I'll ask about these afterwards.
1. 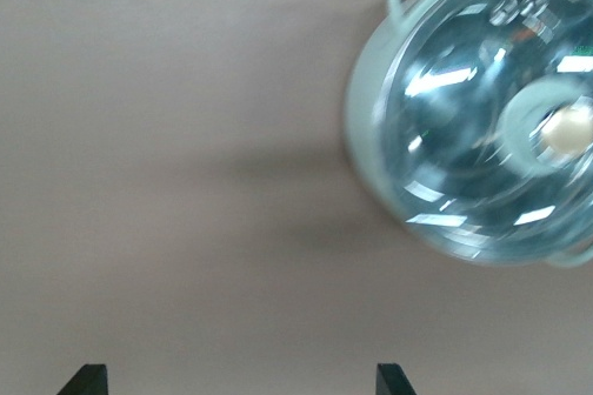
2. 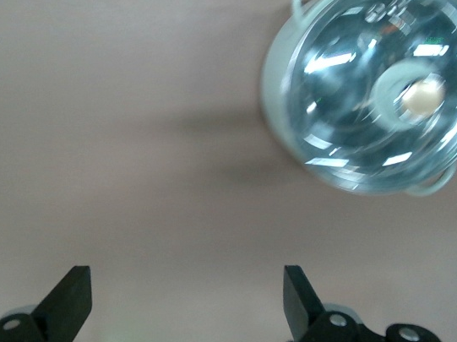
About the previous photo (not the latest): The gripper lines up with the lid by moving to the right.
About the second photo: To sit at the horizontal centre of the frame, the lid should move left.
